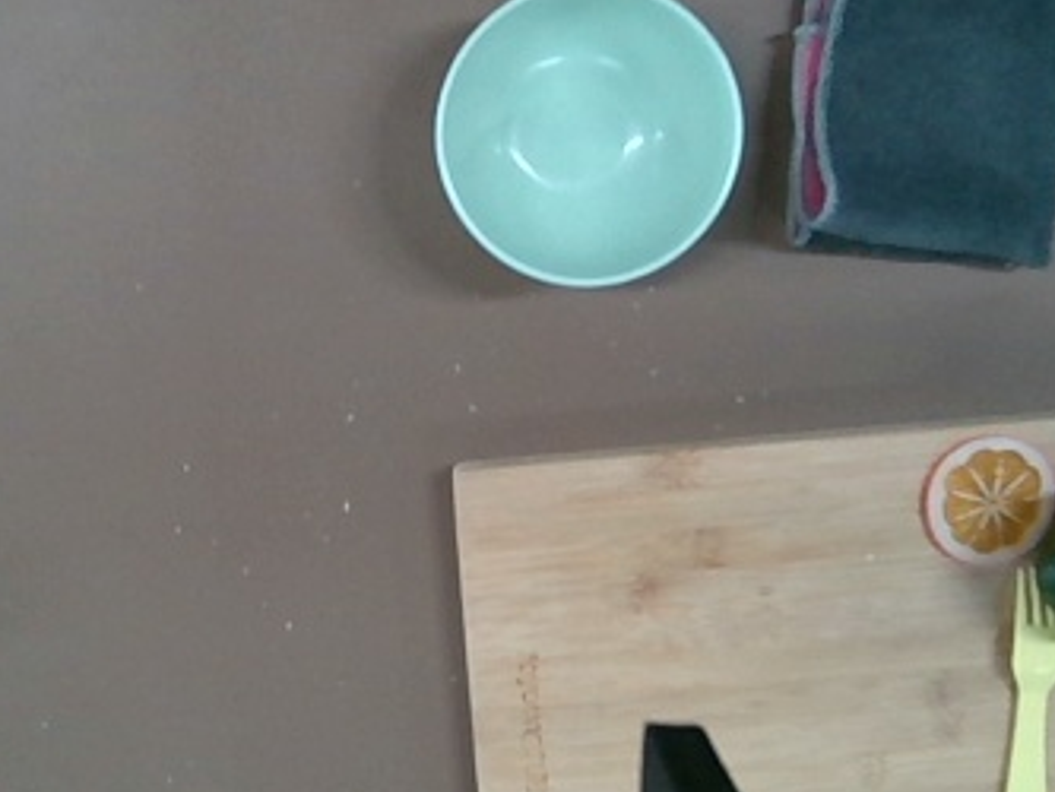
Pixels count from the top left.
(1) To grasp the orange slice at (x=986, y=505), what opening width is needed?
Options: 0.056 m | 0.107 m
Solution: 0.056 m
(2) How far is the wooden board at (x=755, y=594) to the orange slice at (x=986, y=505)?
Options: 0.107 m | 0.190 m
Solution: 0.107 m
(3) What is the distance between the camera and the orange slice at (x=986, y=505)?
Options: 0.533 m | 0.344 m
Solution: 0.533 m
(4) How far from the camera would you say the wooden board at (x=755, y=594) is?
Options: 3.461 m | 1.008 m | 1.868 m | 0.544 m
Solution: 0.544 m
